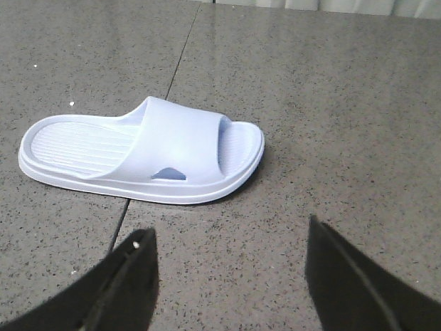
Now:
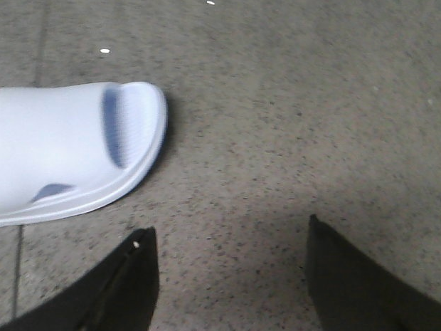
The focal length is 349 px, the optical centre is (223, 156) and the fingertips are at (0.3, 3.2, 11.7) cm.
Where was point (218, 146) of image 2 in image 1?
[298, 187]
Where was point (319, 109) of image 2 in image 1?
[390, 182]
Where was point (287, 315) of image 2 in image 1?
out of view
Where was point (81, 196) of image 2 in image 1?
[187, 186]
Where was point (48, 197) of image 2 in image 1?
[164, 179]
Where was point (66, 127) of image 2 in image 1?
[192, 132]
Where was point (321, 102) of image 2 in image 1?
[392, 177]
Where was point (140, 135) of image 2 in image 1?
[241, 157]
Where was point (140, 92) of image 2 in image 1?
[245, 129]
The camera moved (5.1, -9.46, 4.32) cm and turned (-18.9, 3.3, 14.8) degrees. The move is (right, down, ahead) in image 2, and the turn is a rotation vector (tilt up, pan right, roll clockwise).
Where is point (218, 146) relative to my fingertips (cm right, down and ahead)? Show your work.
Same point in image 1: (298, 187)
Lens distortion: small
Without the rotation = (298, 187) rotated by (18.9, -3.3, -14.8) degrees = (270, 53)
Parallax in y = 53 − 146 = -93 px
Pixels from centre = 53 − 156 = -103 px
Depth = (focal length × move down − pixels from centre × move ahead) / parallax = (349 × (-9.46) − (-103) × 4.32) / (-93) = (-3301.54 − (-444.96)) / (-93) = -2856.58 / (-93) = 30.7 cm
Right of the camera = (x − centre x) × depth / focal length = (218 − 223) × 30.7 / 349 = -0.4 cm
Down from the camera = (y − centre y) × depth / focal length = (146 − 156) × 30.7 / 349 = -0.9 cm
Offset = (right, down, depth) − fingertips = (-0.4, -0.9, 30.7) − (0.3, 3.2, 11.7) = (-0.7, -4.1, 19.0) cm
Is that point where the fingertips would close? no
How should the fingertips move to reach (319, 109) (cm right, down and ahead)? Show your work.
Same point in image 1: (390, 182)
Lens distortion: small
Without the rotation = (390, 182) rotated by (18.9, -3.3, -14.8) degrees = (360, 24)
Parallax in y = 24 − 109 = -85 px
Pixels from centre = 24 − 156 = -132 px
Depth = (focal length × move down − pixels from centre × move ahead) / parallax = (349 × (-9.46) − (-132) × 4.32) / (-85) = (-3301.54 − (-570.24)) / (-85) = -2731.3 / (-85) = 32.1 cm
Right of the camera ≈ 8.7 cm
Down from the camera ≈ -4.2 cm
Offset = (right, down, depth) − fingertips = (8.7, -4.2, 32.1) − (0.3, 3.2, 11.7) = (8.4, -7.4, 20.4) cm
Is that point where the fingertips would close? no
